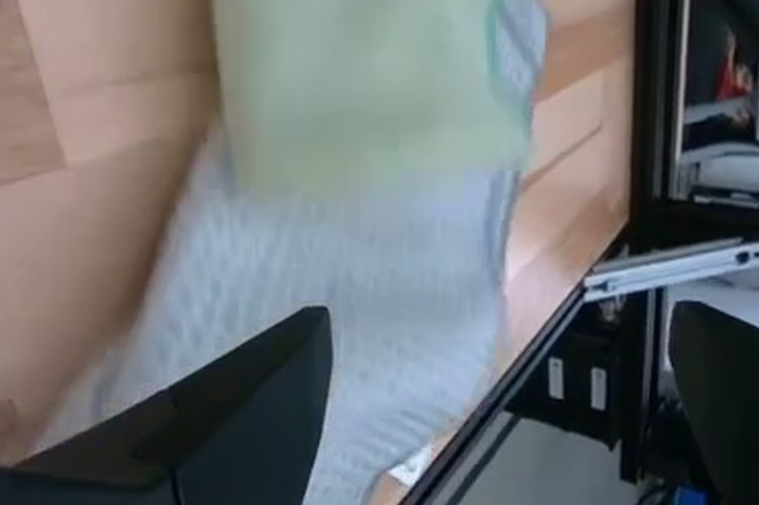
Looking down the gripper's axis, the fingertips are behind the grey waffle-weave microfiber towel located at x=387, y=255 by 13 cm.
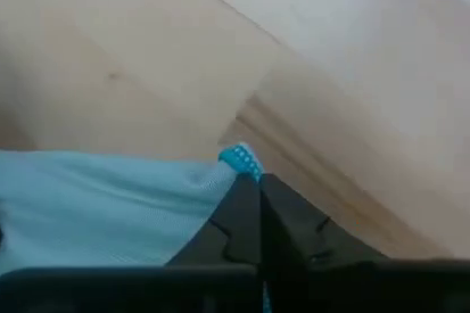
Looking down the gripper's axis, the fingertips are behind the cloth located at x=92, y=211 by 3 cm.
